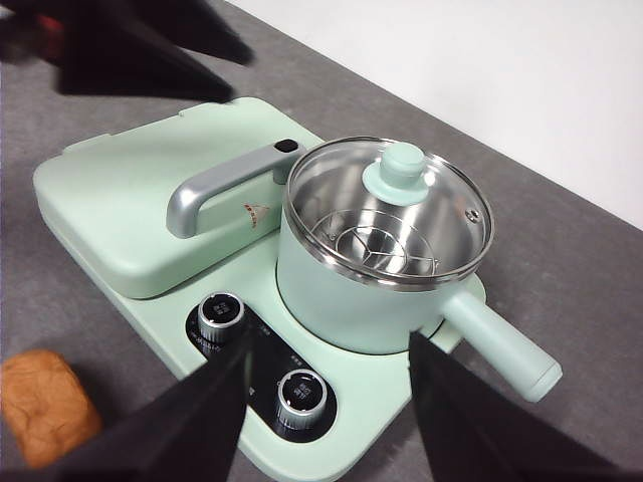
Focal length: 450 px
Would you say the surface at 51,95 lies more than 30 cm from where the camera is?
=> Yep
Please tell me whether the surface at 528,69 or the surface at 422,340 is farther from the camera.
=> The surface at 528,69
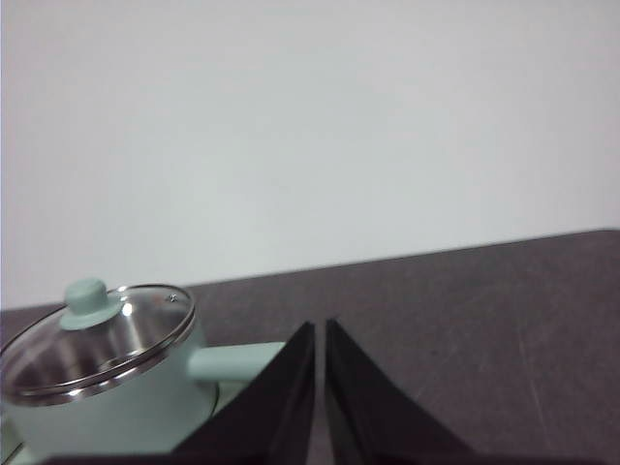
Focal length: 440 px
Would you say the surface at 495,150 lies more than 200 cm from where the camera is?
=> Nope
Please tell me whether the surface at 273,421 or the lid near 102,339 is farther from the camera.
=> The lid near 102,339
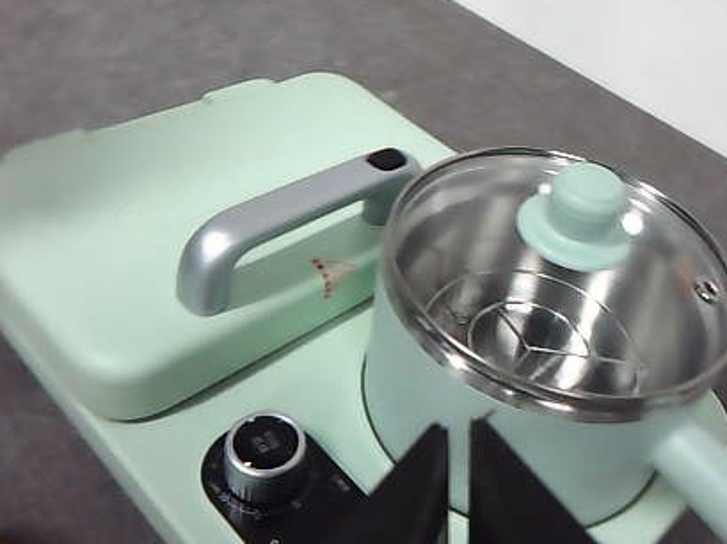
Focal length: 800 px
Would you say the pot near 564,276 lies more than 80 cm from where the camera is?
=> Nope
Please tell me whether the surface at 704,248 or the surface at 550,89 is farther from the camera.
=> The surface at 550,89
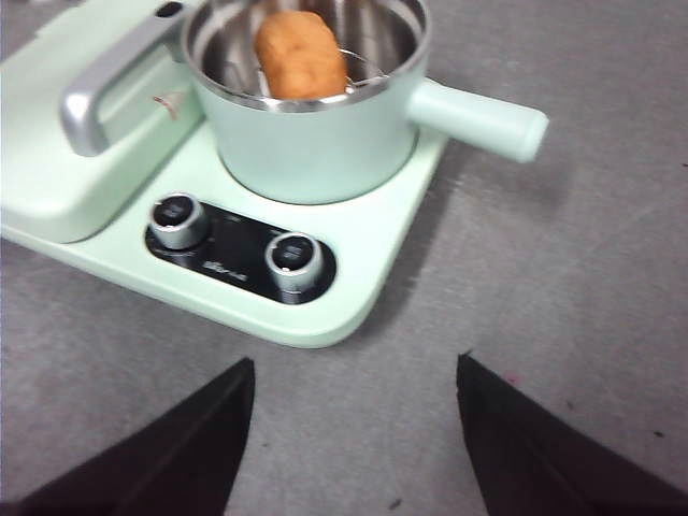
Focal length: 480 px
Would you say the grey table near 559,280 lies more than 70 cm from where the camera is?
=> Nope
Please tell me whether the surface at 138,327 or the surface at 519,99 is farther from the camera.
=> The surface at 519,99
